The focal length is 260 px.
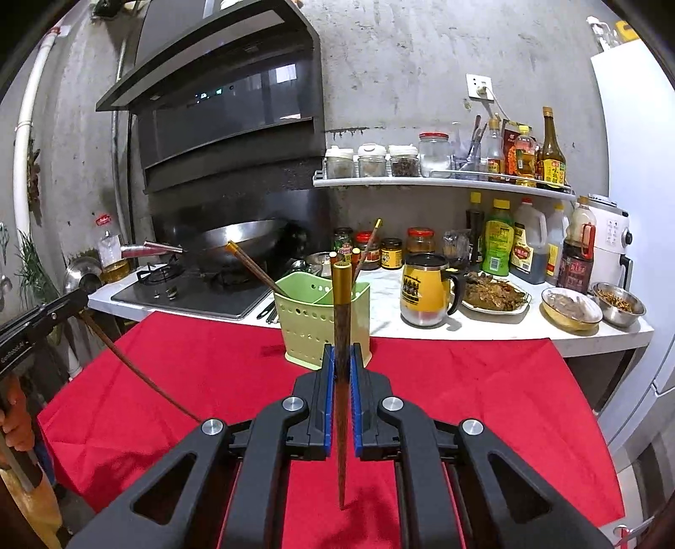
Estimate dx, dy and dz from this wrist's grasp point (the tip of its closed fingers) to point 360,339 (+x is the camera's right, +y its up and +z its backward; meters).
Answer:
(0.029, -0.039, -0.256)

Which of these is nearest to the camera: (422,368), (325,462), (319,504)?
(319,504)

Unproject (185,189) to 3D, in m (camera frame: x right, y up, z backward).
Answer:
(-0.676, 0.430, -0.927)

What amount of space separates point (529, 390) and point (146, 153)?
59.85 inches

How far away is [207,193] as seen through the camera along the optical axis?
0.91 metres

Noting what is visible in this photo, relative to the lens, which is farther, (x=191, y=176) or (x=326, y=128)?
(x=191, y=176)

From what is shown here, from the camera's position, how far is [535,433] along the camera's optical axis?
232 mm

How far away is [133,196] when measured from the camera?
101.5 centimetres

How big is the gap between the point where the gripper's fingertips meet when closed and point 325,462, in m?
0.21

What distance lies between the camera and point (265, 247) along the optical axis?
2.282 ft

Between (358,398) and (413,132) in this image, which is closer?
(358,398)

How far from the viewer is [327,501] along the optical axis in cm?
20.8

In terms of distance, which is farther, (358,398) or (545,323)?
(545,323)

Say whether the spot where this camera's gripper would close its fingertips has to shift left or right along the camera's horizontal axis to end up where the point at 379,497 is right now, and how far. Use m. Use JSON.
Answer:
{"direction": "right", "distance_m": 0.040}

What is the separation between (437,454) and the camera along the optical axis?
0.05 m

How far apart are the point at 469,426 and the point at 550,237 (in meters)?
0.84

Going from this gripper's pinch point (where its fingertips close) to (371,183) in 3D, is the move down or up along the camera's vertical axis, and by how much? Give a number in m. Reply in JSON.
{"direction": "up", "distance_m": 0.321}

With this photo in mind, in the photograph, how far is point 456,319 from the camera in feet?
1.72

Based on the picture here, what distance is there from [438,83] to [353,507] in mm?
998

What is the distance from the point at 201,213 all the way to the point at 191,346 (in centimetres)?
70.4

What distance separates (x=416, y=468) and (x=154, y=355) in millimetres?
578

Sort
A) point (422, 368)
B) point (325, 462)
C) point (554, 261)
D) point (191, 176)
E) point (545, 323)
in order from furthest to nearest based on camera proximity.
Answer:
1. point (191, 176)
2. point (554, 261)
3. point (545, 323)
4. point (422, 368)
5. point (325, 462)

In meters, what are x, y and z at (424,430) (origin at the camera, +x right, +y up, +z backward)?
(0.024, -0.040, -0.063)

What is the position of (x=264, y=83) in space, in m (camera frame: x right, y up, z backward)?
(-0.252, 0.680, -0.638)

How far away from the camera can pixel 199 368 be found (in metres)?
0.41

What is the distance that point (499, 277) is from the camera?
0.71 meters

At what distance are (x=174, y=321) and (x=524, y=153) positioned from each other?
1071mm
